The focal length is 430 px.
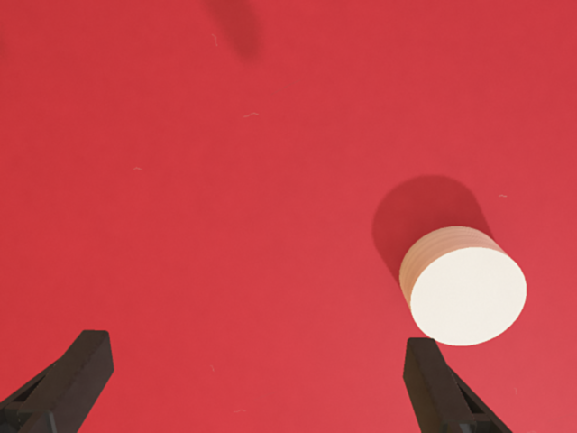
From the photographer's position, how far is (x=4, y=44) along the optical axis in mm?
167

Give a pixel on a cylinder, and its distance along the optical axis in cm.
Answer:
[462,286], 17.5 cm

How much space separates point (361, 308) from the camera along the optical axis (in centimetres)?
20.5

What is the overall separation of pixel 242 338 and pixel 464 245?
113 mm

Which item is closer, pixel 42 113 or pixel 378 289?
pixel 42 113

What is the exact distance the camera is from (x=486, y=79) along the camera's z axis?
0.547 ft

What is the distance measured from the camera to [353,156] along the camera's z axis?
179 mm

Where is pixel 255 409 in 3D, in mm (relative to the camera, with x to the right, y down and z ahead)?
(-18, 102, 229)

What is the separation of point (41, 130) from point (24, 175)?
0.02m

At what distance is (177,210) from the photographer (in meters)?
0.19

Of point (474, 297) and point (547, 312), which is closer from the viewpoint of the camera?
point (474, 297)

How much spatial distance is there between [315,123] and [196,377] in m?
0.14

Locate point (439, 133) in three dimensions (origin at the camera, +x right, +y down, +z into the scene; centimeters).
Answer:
(6.1, -3.4, 17.5)

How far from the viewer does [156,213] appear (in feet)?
0.62

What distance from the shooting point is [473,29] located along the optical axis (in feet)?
0.53

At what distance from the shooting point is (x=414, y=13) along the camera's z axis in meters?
0.16

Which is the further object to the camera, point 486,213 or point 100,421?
point 100,421

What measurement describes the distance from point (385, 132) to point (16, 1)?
14.9 centimetres
